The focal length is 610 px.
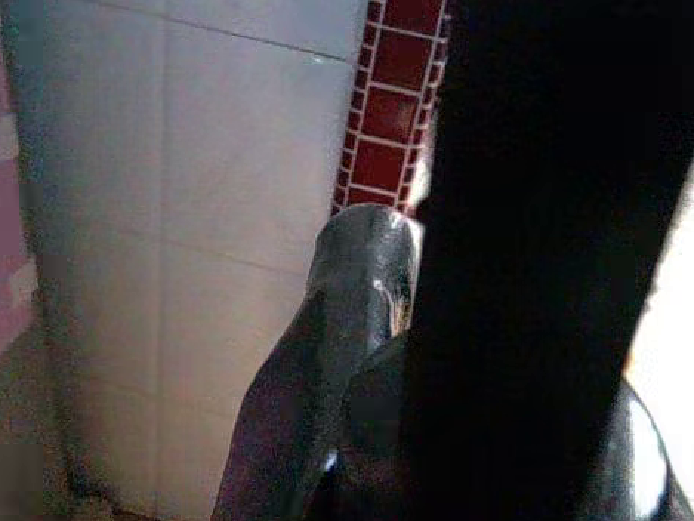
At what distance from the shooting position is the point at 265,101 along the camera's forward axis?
1.823 feet

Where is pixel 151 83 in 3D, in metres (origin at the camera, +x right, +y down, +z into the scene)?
(-0.184, -0.167, 0.570)

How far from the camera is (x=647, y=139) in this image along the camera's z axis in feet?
0.153

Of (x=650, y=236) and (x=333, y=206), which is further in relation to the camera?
(x=333, y=206)

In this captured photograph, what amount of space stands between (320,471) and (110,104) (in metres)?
0.599

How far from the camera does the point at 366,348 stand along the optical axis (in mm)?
69

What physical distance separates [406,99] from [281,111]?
117mm

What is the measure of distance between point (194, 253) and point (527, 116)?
2.093ft

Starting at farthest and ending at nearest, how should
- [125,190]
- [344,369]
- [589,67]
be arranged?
1. [125,190]
2. [344,369]
3. [589,67]

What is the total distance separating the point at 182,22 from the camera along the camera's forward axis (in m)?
0.535

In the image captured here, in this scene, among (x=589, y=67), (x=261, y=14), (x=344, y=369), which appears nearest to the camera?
(x=589, y=67)

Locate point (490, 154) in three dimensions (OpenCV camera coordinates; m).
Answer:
(0.012, -0.009, 0.049)

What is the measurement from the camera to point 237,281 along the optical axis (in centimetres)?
66.6

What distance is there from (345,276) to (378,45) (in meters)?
0.462

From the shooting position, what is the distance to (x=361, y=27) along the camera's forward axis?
1.650ft

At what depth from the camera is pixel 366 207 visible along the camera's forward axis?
0.325ft

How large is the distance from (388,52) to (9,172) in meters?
0.332

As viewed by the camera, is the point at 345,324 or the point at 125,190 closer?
the point at 345,324

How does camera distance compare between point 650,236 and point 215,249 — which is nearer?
point 650,236

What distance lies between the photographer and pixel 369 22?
0.498 metres

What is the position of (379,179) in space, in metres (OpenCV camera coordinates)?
(0.031, -0.077, 0.566)

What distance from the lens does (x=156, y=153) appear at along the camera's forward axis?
60.8 centimetres

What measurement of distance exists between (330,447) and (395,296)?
0.085 ft
